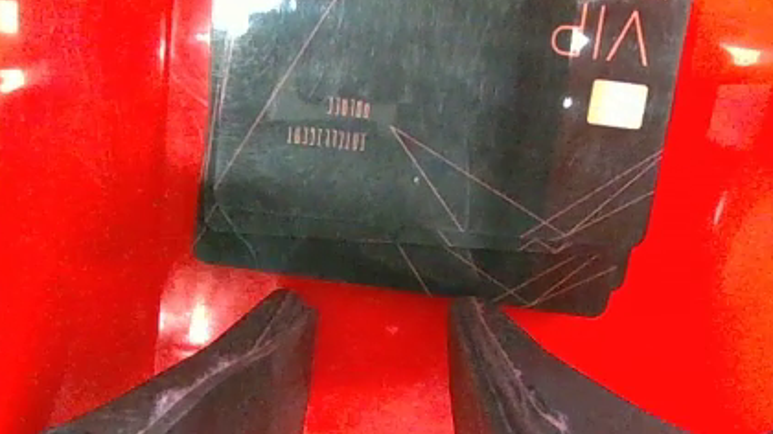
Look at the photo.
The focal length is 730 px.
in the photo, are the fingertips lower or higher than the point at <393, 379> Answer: In the photo, the fingertips appear higher than the point at <393, 379>.
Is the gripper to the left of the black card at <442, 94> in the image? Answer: yes
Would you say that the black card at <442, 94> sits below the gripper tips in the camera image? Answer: No.
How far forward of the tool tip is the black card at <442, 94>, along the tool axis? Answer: 2.3 cm ahead.
